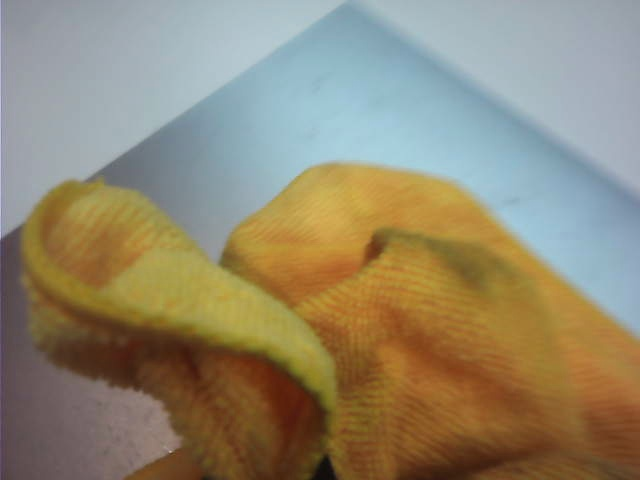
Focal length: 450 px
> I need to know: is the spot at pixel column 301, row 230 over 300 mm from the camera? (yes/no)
No.
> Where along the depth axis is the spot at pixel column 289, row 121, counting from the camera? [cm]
About 19.3 cm.
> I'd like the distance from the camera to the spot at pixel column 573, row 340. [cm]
About 14.3 cm.
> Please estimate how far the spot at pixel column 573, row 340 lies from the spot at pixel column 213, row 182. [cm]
About 14.0 cm.
